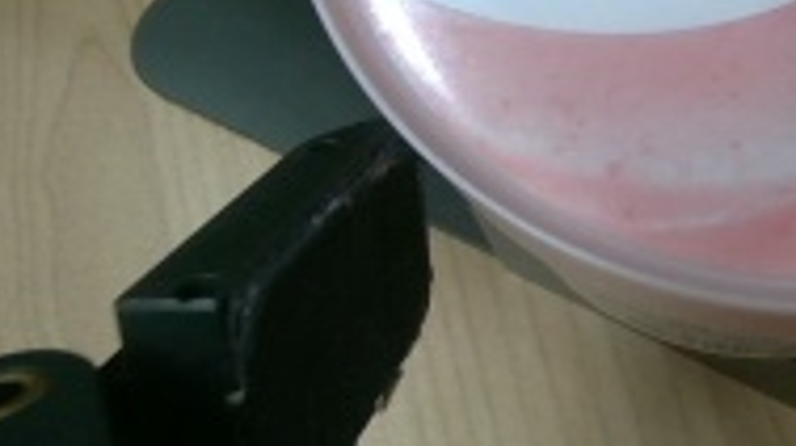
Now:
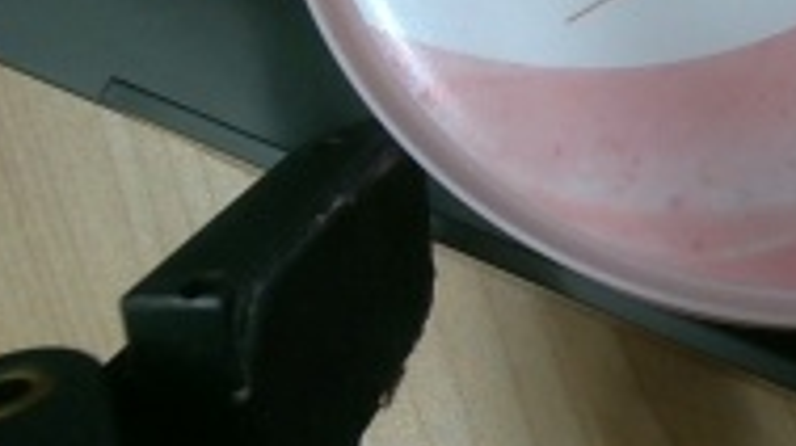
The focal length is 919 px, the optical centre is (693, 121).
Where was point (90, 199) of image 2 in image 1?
hidden
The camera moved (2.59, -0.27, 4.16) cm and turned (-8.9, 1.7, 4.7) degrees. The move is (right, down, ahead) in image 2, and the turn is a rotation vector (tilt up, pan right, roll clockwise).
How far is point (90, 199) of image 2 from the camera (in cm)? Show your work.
In image 1: hidden, so can't triangulate
Depth by eye ≈ 14.3 cm
